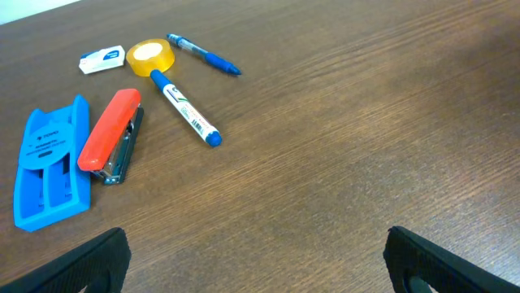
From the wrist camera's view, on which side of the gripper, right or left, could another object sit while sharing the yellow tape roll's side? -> Left.
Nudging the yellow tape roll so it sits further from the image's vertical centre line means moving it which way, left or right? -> Left.
